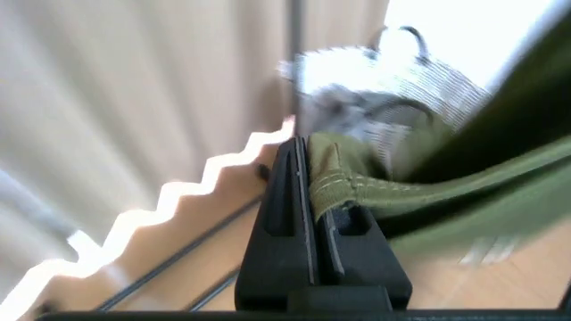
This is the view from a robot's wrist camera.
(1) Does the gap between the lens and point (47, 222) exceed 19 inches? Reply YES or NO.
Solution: YES.
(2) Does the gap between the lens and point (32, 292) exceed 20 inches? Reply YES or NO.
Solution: YES.
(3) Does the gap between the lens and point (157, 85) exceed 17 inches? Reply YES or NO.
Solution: YES.
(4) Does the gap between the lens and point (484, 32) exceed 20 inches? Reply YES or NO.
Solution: YES.
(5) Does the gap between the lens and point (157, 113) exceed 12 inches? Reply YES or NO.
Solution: YES.
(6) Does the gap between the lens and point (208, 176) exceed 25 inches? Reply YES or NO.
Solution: YES.
